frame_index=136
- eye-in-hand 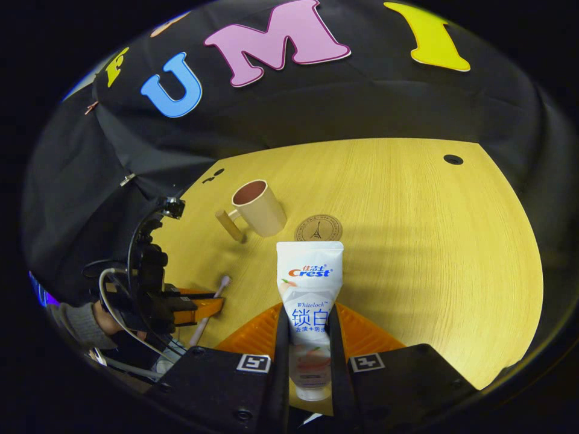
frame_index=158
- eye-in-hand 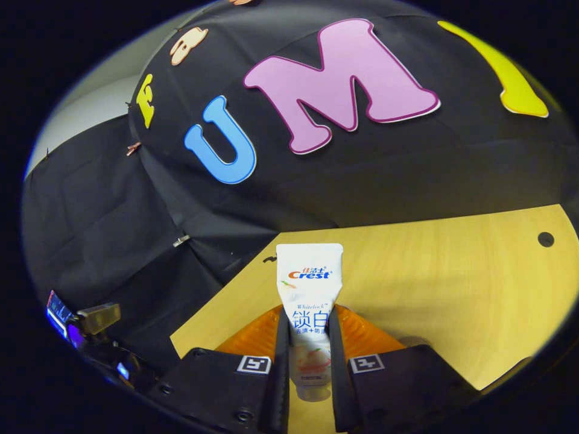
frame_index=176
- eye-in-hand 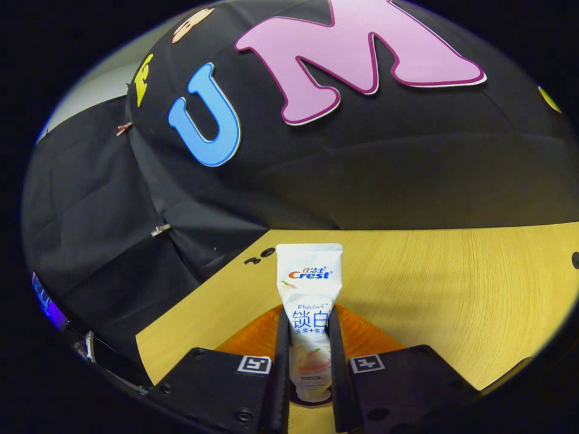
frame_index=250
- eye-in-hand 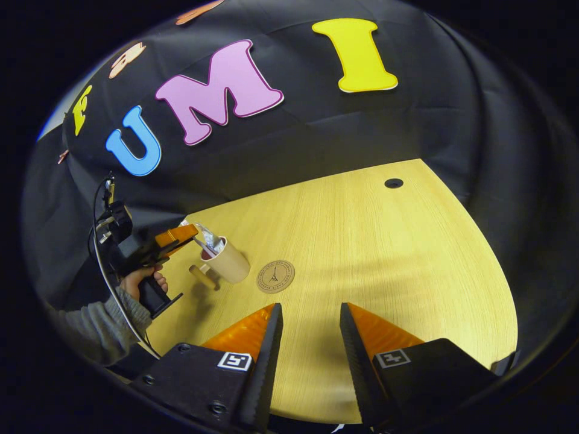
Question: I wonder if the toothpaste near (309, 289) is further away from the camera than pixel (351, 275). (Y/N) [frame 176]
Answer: N

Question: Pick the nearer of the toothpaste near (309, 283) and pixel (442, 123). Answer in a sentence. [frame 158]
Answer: The toothpaste near (309, 283) is closer to the camera.

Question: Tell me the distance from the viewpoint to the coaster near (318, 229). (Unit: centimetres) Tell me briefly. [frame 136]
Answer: 35.0 cm, roughly.

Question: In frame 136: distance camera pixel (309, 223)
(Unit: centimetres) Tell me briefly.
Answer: 37.1 cm from the camera.

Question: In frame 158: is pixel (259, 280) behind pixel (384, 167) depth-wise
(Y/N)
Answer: Y

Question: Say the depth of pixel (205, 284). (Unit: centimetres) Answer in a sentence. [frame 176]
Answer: It's about 61.5 cm away.

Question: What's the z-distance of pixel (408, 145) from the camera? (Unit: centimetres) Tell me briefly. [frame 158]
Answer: Somewhere near 32.1 cm.

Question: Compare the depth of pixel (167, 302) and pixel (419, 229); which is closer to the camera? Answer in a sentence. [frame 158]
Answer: The nearer one is pixel (419, 229).

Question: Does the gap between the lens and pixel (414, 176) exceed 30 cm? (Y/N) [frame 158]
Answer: Y

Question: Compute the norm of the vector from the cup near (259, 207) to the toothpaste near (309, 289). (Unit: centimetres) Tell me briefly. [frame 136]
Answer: Best guess: 24.2 cm.

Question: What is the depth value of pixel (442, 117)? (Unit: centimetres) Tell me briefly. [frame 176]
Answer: 18.0 cm from the camera.

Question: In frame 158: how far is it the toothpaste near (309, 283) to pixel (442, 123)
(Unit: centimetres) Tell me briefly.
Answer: Just about 39.4 cm.

